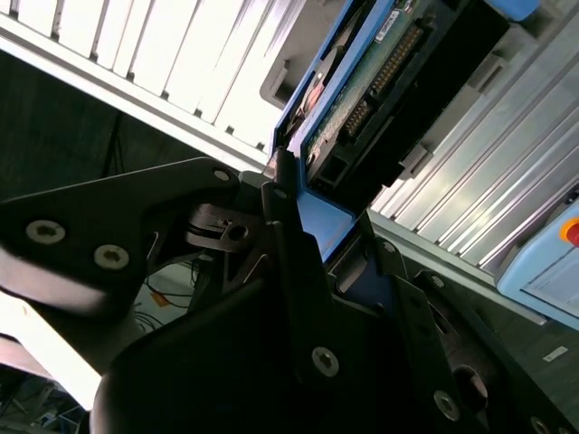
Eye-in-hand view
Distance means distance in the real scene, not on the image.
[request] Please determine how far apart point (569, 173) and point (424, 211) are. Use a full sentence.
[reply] A straight line from point (569, 173) to point (424, 211) would be 17.6 centimetres long.
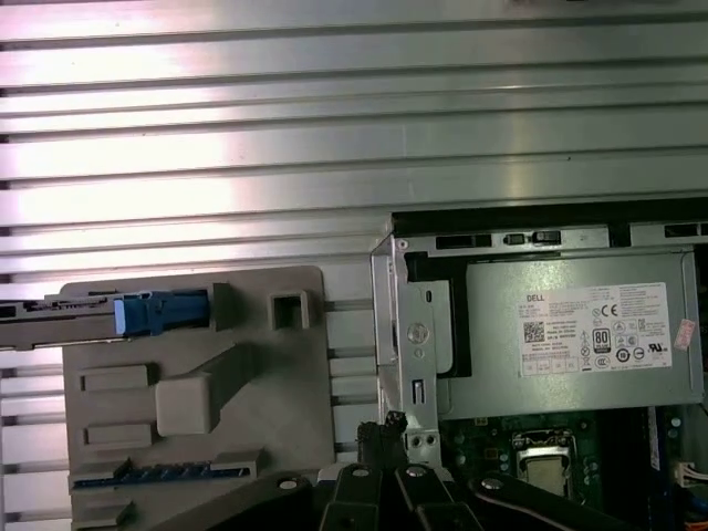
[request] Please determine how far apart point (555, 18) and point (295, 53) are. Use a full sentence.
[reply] A straight line from point (555, 18) to point (295, 53) would be 23.0 centimetres long.
